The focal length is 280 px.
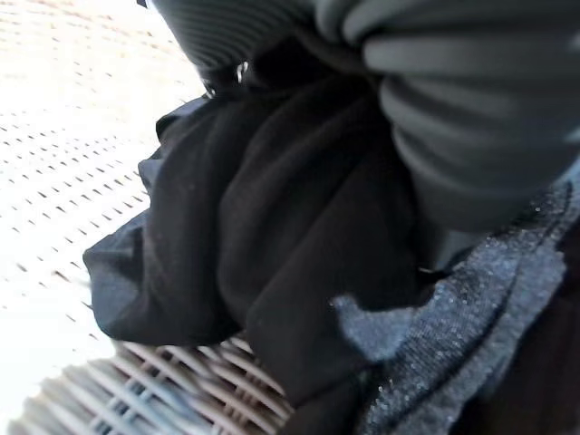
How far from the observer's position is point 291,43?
2.71 inches

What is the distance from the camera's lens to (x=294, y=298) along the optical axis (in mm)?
69

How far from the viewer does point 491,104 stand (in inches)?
1.94

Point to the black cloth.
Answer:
(271, 236)

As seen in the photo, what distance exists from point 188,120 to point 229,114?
0.050ft

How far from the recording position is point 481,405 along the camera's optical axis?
0.289ft

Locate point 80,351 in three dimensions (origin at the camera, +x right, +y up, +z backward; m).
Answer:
(-0.100, -0.054, -0.130)

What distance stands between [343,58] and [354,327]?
62mm

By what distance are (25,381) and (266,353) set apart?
122mm

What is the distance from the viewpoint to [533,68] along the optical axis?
0.143 feet

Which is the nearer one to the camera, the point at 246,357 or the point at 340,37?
the point at 340,37

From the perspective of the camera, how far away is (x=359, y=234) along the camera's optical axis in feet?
0.231

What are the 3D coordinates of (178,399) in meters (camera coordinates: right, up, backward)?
(-0.053, -0.074, -0.126)

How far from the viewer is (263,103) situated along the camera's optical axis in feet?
0.268

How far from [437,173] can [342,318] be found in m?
0.041

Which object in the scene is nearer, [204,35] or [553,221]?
[204,35]

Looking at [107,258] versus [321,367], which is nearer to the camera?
[321,367]

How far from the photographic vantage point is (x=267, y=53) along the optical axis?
73 mm
